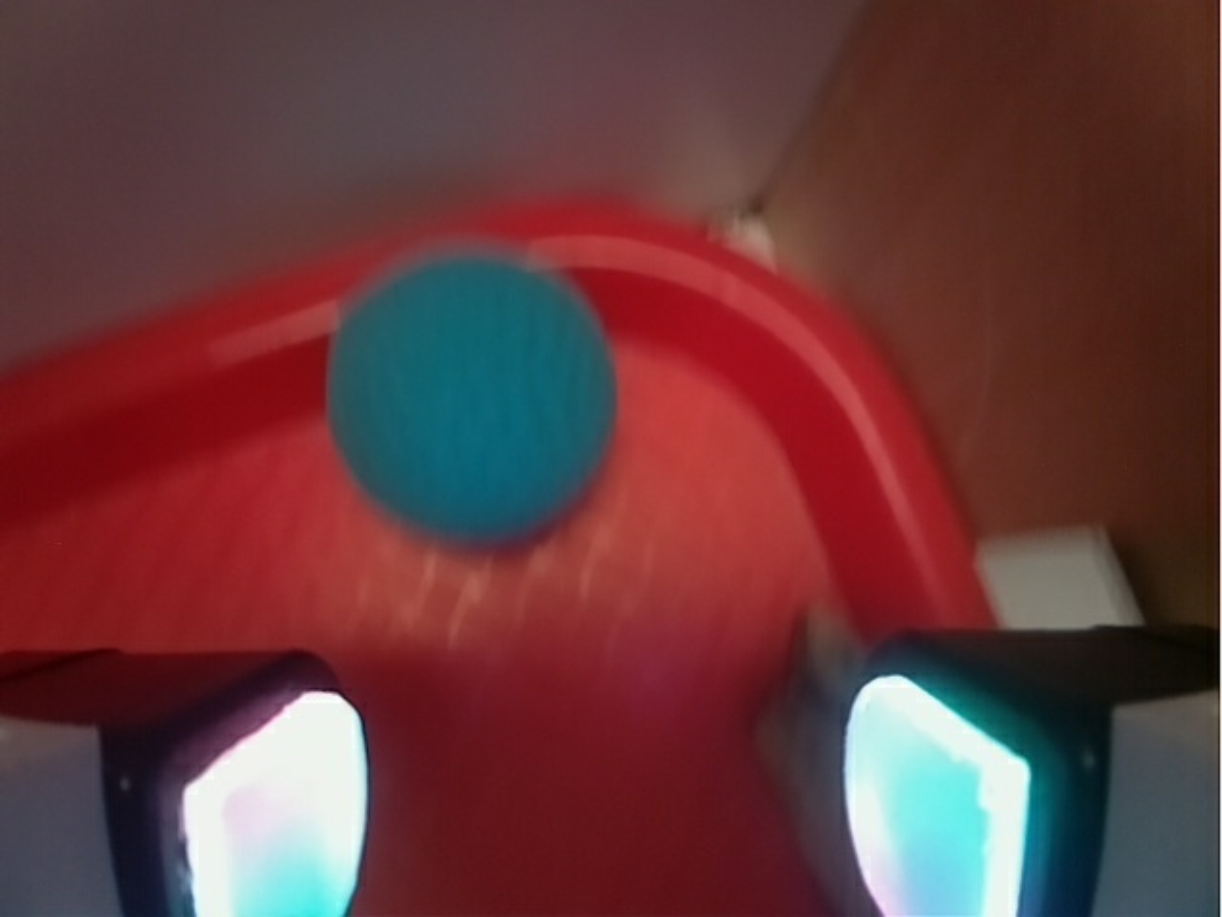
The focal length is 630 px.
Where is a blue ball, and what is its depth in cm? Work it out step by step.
Position in the image: (472, 371)
Edge pixels: (329, 400), (615, 400)
Span in the image = 615 - 329 = 286 px
True span: about 4.0 cm
Depth = focal length * true span / span in the image = 630 * 4.0 / 286 = 8.8 cm
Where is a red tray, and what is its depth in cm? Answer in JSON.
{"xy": [562, 692], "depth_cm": 10.6}
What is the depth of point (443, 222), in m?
0.109
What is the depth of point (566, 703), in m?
0.106
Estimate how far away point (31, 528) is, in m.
0.104
